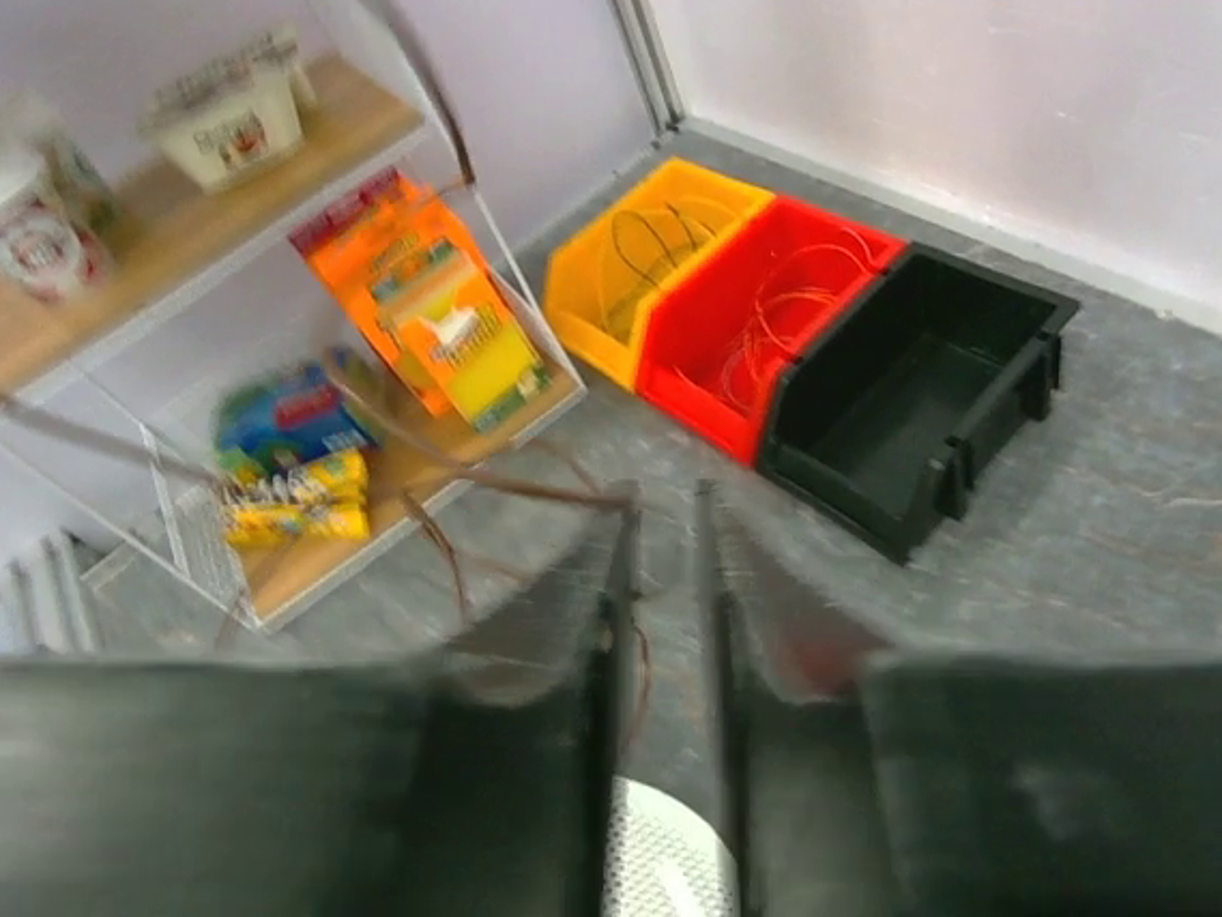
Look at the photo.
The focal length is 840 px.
If this photo were printed and then turned round through a half circle, which side would the black bin located at 888,421 be on, left or right? Format: JSON
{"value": "left"}
In a per-half count of items, which half's total, right or left, does the black bin located at 888,421 not add to? Format: JSON
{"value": "left"}
